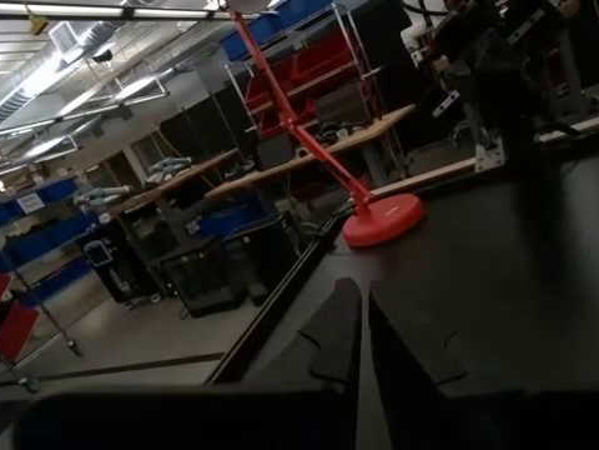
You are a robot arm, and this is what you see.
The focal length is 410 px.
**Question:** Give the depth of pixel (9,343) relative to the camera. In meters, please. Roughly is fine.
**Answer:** ~3.2m.

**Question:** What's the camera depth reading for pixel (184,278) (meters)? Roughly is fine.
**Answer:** ~3.2m.

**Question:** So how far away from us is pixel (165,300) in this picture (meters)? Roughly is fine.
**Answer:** ~4.0m.

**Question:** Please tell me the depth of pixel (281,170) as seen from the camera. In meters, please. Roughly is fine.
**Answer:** ~3.3m.

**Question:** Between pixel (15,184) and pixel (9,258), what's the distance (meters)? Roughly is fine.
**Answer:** ~1.6m.

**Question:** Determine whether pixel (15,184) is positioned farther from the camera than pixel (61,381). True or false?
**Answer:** True.

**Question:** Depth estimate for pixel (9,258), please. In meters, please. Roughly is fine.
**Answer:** ~3.9m.

